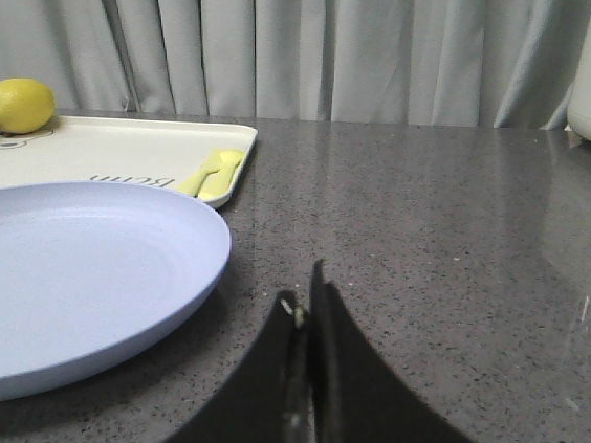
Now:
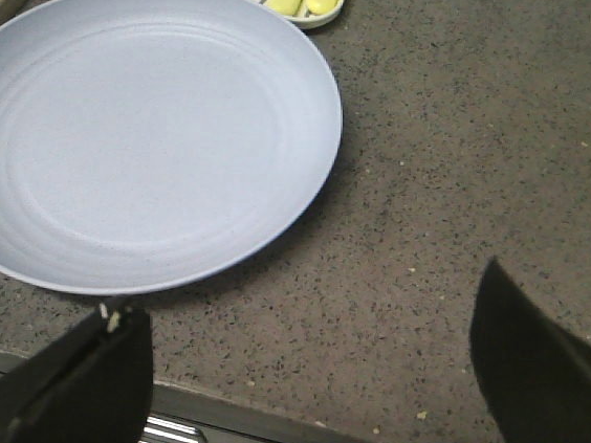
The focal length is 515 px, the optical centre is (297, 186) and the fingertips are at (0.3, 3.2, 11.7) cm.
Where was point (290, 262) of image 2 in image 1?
[186, 372]
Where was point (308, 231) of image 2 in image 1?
[206, 345]
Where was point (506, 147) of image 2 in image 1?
[390, 267]
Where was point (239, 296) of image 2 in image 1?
[125, 409]
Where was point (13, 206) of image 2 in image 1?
out of view
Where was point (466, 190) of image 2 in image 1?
[361, 297]
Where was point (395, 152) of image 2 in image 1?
[289, 279]
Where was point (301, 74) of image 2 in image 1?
[194, 228]
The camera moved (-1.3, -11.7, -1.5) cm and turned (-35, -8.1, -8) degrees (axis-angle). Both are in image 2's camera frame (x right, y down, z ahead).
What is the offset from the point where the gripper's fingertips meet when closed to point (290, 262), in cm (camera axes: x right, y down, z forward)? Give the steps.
In image 1: (186, 372)
Lens distortion: small
With the camera's turn undone = (186, 372) rotated by (35, 8.1, 8) degrees = (262, 35)
Parallax in y = 35 - 262 = -227 px
Pixels from centre = 35 - 186 = -151 px
Depth = (focal length × move down - pixels from centre × move ahead) / parallax = (515 × (-11.7) - (-151) × (-1.5)) / (-227) = (-6025.5 - 226.5) / (-227) = -6252 / (-227) = 27.5 cm
Right of the camera = (x - centre x) × depth / focal length = (290 - 297) × 27.5 / 515 = -0.4 cm
Down from the camera = (y - centre y) × depth / focal length = (262 - 186) × 27.5 / 515 = 4.1 cm
From the fingertips = (right, down, depth) - fingertips = (-0.4, 4.1, 27.5) - (0.3, 3.2, 11.7) = (-0.7, 0.9, 15.8) cm
Between the fingers? no
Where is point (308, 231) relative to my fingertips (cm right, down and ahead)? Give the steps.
In image 1: (206, 345)
Lens distortion: small
With the camera's turn undone = (206, 345) rotated by (35, 8.1, 8) degrees = (283, 12)
Parallax in y = 12 - 231 = -219 px
Pixels from centre = 12 - 186 = -174 px
Depth = (focal length × move down - pixels from centre × move ahead) / parallax = (515 × (-11.7) - (-174) × (-1.5)) / (-219) = (-6025.5 - 261) / (-219) = -6286.5 / (-219) = 28.7 cm
Right of the camera = (x - centre x) × depth / focal length = (308 - 297) × 28.7 / 515 = 0.6 cm
Down from the camera = (y - centre y) × depth / focal length = (231 - 186) × 28.7 / 515 = 2.5 cm
From the fingertips = (right, down, depth) - fingertips = (0.6, 2.5, 28.7) - (0.3, 3.2, 11.7) = (0.3, -0.7, 17.0) cm
Between the fingers? no
